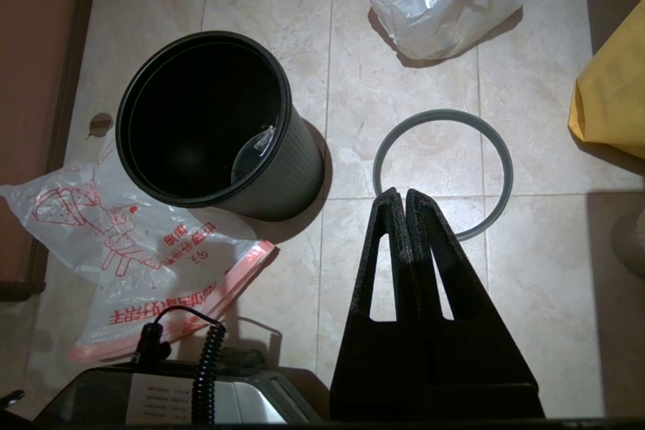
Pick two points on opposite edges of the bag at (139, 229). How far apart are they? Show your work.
True span ~ 32.2 cm
Endpoints: (102, 148), (173, 304)
Apparent span = sqrt((173 - 102)**2 + (304 - 148)**2) = 171 px
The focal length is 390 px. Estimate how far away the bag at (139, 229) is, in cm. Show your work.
Distance = focal length * true span / apparent span = 390 * 32.2 / 171 = 73.4 cm
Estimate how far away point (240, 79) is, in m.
0.629
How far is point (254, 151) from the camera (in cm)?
78.5
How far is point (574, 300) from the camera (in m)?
0.655
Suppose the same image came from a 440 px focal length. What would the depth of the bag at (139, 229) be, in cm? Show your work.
Distance = focal length * true span / apparent span = 440 * 32.2 / 171 = 82.9 cm
